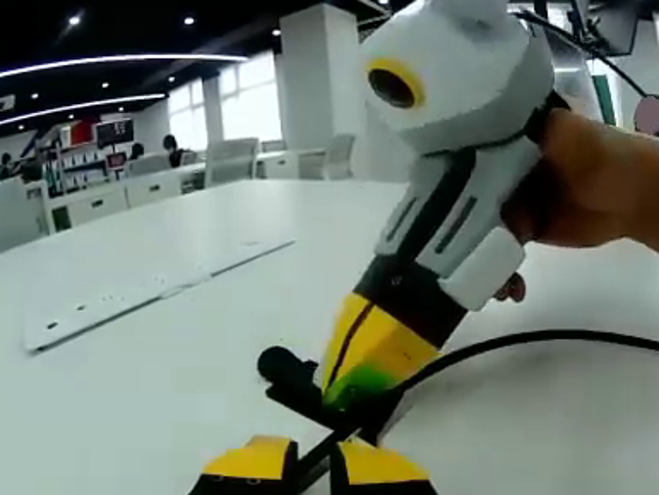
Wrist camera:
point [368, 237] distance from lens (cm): 41
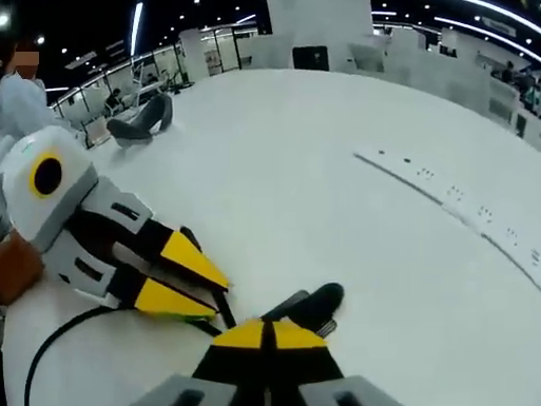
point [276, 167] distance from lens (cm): 26
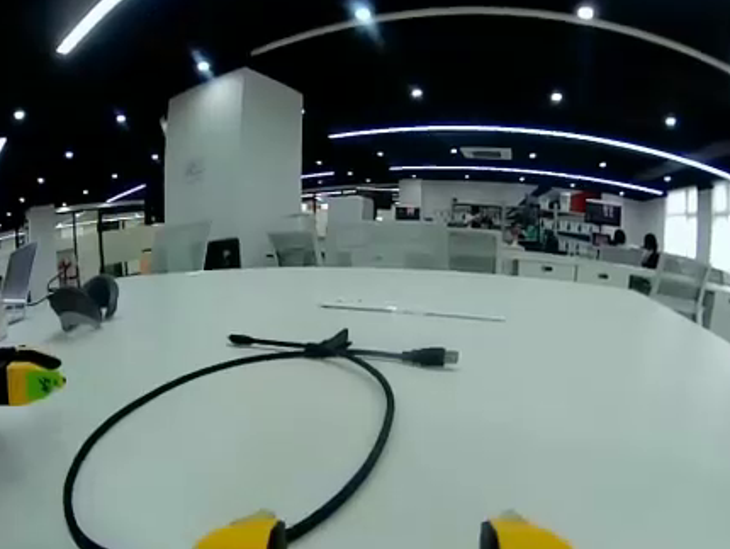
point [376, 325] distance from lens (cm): 47
